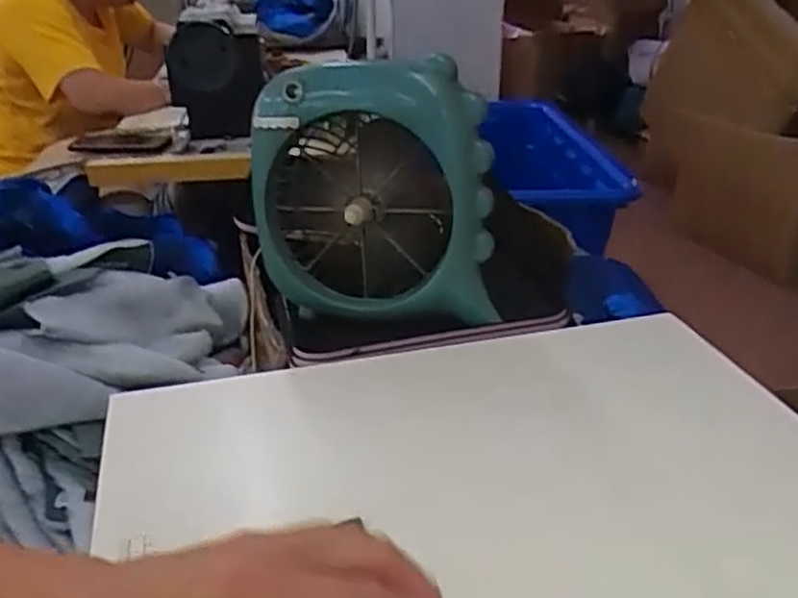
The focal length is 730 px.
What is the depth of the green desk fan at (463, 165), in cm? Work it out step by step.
Endpoints: (375, 61), (375, 318)
True size ≈ 25.2 cm
Size in the image = 318 - 61 = 257 px
Distance from the camera = focal length * true size / size in the image = 730 * 25.2 / 257 = 71.6 cm
